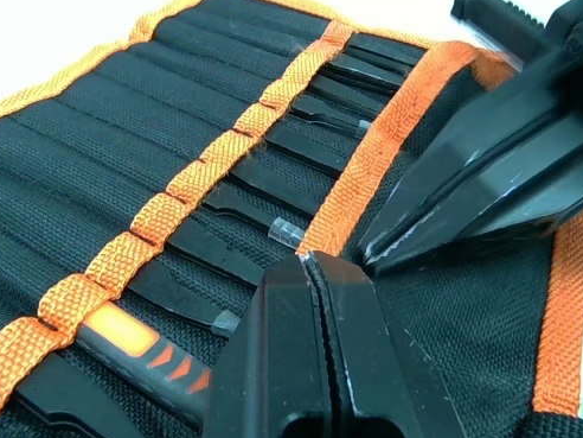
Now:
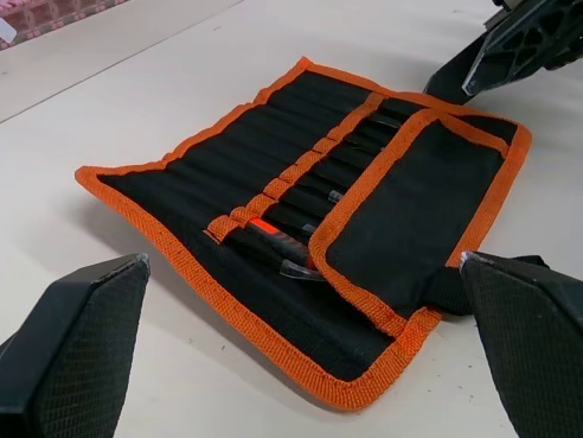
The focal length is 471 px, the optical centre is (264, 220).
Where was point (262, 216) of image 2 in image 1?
[121, 296]
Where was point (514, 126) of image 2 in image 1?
out of view
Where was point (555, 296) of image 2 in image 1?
on the gripper
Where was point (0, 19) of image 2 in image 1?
out of view
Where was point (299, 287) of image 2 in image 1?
out of view
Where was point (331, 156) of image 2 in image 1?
[269, 141]
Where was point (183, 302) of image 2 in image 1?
out of view
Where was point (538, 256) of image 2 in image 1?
out of view
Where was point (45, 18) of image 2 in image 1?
out of view
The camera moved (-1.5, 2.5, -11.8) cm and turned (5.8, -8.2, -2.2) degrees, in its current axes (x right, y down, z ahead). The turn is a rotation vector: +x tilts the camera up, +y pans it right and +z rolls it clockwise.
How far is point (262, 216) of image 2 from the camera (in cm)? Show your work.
In image 1: (121, 296)
Lens distortion: small
Corrected for the turn = (121, 296) rotated by (-5.8, 8.2, 2.2) degrees = (186, 338)
Disparity in y = 338 - 216 = 122 px
Pixels from centre = 338 - 220 = 118 px
Depth = (focal length × move down - pixels from centre × move ahead) / disparity = (471 × 2.5 - 118 × (-11.8)) / 122 = (1177.5 - (-1392.4)) / 122 = 2569.9 / 122 = 21.1 cm
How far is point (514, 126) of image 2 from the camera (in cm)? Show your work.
In image 1: out of view, so can't triangulate
Depth by eye ≈ 25.9 cm
